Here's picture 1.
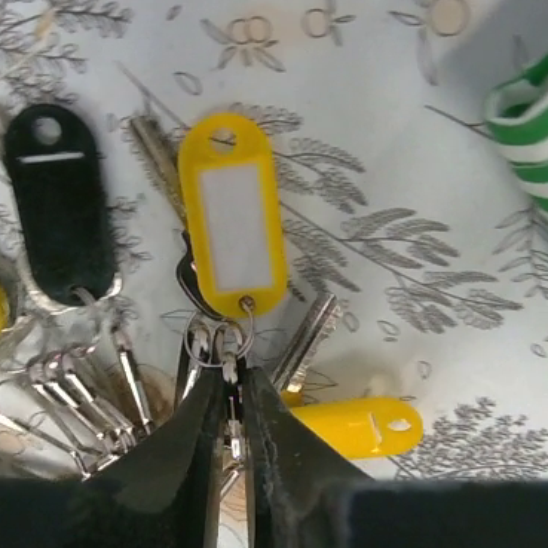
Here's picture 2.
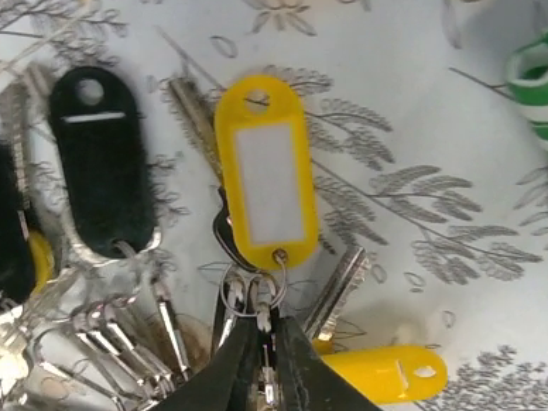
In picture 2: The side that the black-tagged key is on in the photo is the left.
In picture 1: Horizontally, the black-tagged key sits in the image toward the left.
